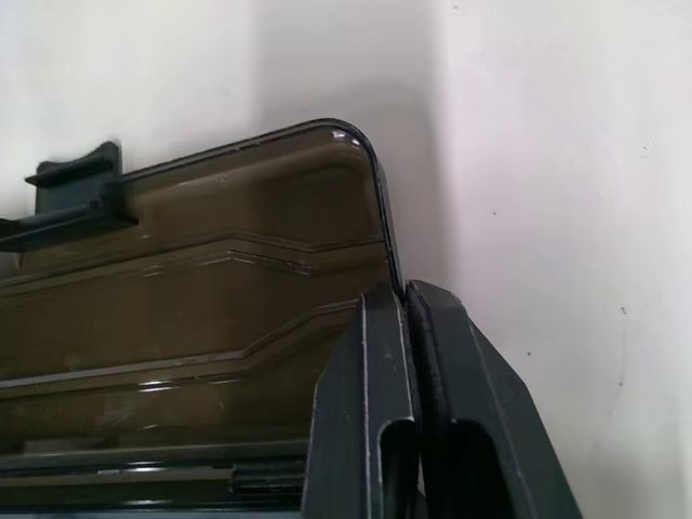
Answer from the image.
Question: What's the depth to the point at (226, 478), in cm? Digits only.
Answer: 9.0

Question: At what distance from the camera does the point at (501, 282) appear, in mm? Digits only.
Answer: 100

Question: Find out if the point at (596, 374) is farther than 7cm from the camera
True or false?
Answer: True

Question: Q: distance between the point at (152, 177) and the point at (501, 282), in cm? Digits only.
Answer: 10.0

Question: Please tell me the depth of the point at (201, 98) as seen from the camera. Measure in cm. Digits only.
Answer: 13.1

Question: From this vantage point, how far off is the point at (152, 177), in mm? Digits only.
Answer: 124

